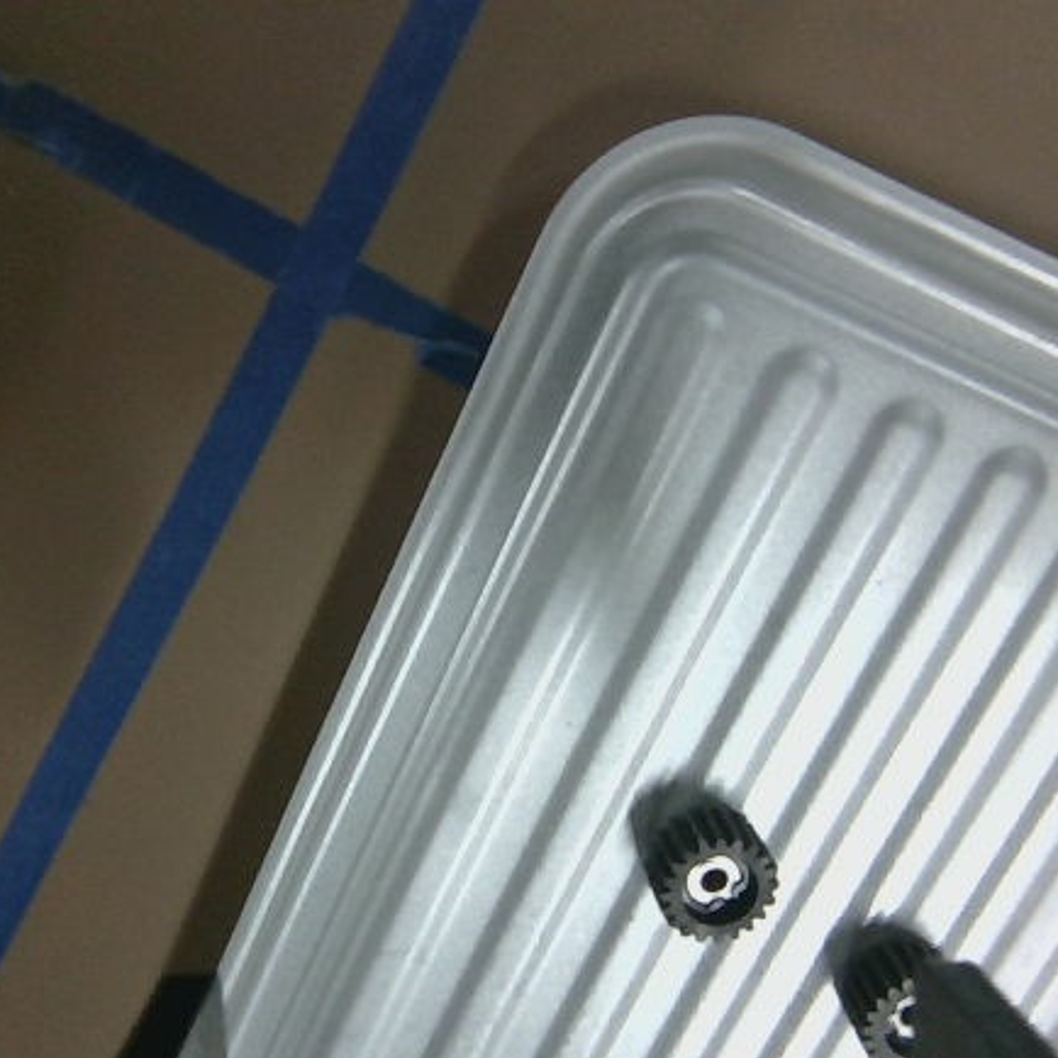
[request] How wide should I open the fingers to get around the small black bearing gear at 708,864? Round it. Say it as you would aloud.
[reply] two centimetres
